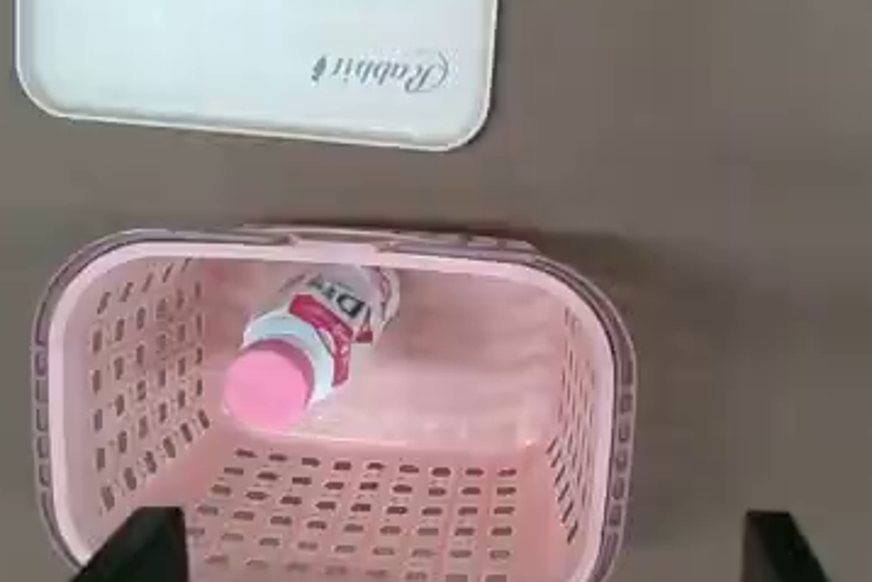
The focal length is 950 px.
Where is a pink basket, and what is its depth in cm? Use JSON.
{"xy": [449, 490], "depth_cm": 61.5}
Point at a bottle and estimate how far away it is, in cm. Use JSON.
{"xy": [303, 344], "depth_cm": 45.3}
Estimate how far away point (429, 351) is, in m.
0.638
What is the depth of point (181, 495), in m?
0.567
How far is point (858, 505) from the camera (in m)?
0.650
